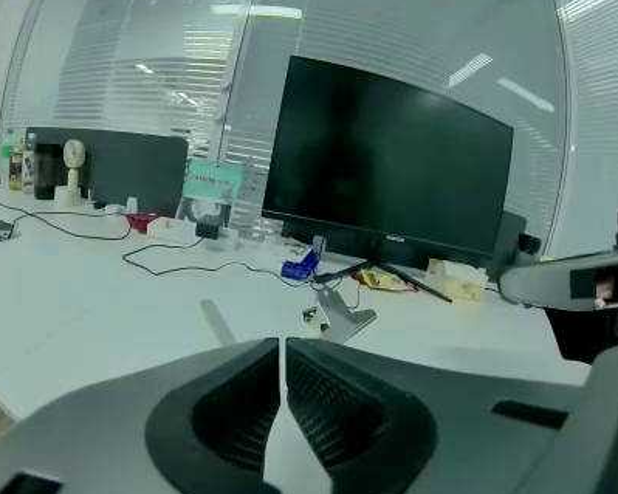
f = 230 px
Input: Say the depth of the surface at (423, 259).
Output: about 0.669 m
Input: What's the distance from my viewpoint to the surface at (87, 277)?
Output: about 0.263 m
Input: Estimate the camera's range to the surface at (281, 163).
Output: about 0.461 m
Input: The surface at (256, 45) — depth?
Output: about 0.525 m
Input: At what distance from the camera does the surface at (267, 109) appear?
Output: about 0.577 m
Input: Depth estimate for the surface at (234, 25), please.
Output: about 0.498 m
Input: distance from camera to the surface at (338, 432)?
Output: about 0.076 m
